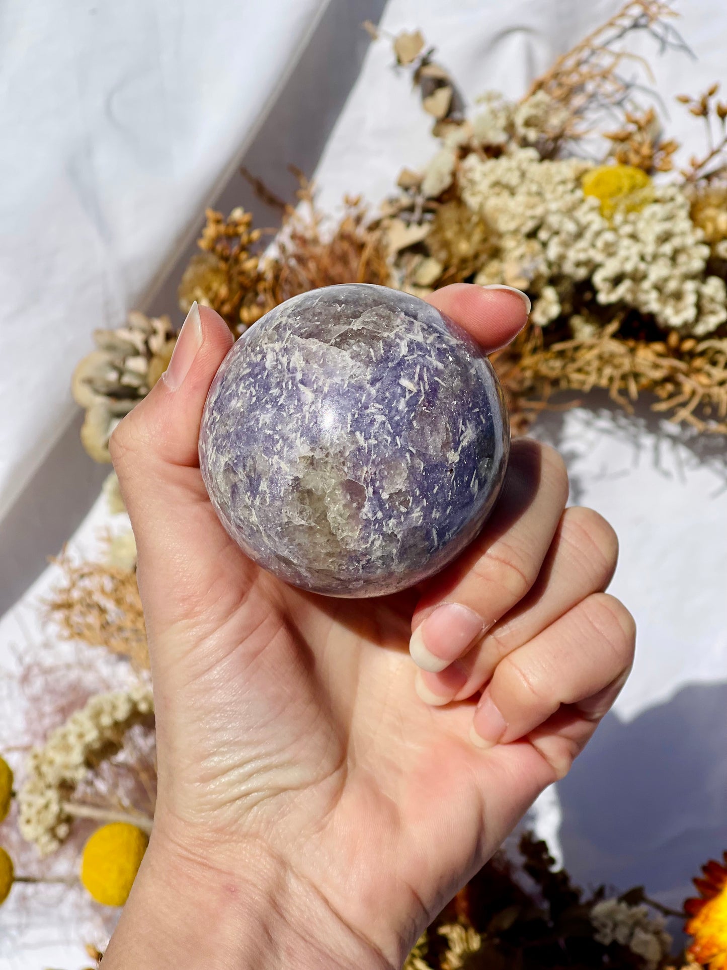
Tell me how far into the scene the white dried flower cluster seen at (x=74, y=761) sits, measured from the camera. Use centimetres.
29.1 centimetres
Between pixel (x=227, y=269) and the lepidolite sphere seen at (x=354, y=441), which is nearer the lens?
The lepidolite sphere seen at (x=354, y=441)
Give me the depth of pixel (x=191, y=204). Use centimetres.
35.3 centimetres
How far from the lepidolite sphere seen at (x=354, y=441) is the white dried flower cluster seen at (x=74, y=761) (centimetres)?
14.4 centimetres
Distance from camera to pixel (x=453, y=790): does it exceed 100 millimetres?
Yes
